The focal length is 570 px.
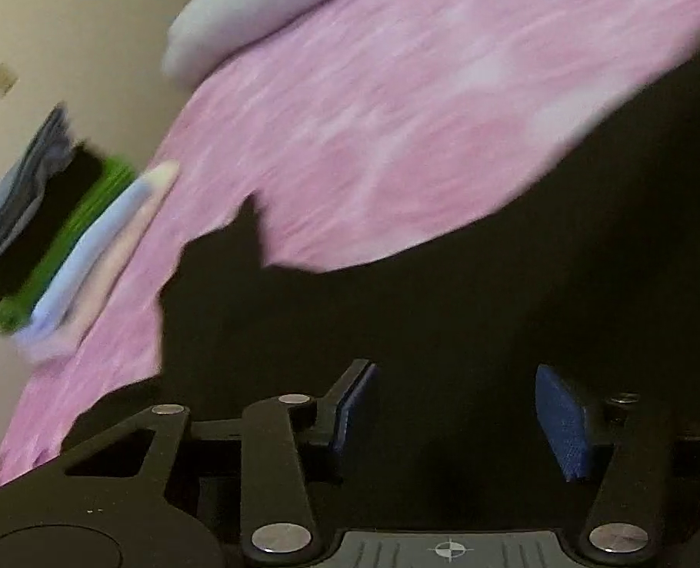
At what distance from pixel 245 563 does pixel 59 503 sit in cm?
2.5

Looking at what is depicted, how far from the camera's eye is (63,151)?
2.250ft

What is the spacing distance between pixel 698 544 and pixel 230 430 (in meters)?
0.07

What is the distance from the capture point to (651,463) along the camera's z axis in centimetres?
6.9

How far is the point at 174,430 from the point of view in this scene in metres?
0.09

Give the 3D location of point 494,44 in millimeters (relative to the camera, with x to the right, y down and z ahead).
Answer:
(85, -147, 320)

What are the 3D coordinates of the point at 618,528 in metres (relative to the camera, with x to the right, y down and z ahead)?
(0.029, 0.029, 0.055)

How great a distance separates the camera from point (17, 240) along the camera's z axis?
0.65 metres

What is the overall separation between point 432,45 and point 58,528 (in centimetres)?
38.9

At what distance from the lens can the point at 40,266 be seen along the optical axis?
0.64 meters

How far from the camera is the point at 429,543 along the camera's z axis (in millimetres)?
58

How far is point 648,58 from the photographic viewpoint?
217 millimetres

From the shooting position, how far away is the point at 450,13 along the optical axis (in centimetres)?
39.7

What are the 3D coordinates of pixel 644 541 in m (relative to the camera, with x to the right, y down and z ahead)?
(0.031, 0.029, 0.052)

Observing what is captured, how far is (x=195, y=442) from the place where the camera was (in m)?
0.09
